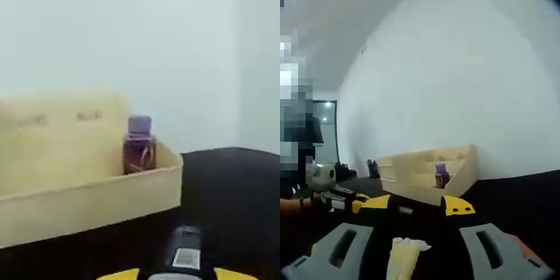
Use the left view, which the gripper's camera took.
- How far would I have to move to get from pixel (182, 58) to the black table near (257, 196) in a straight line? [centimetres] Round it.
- 36 cm
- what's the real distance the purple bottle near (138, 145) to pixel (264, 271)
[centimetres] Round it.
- 19 cm
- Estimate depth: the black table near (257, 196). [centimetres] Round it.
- 30 cm
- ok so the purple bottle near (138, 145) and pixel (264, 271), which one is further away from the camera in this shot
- the purple bottle near (138, 145)
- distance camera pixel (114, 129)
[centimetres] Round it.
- 37 cm
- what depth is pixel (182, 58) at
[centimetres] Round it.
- 54 cm
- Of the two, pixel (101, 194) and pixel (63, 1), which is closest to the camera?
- pixel (101, 194)
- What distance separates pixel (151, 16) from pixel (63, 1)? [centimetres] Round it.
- 19 cm
